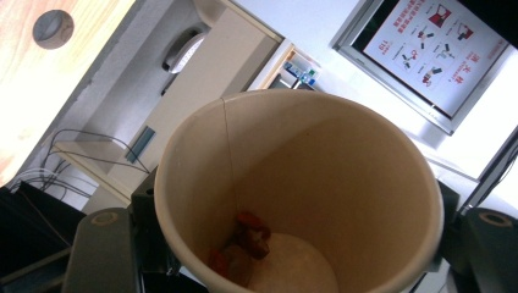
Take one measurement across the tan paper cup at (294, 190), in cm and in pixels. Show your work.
Physical span ≈ 7.3 cm
Edges: (155, 189), (439, 192)
Span in pixels = √((439 - 155)² + (192 - 189)²) = 284 px
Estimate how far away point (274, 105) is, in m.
0.102
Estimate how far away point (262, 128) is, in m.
0.110
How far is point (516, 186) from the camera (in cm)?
152.4
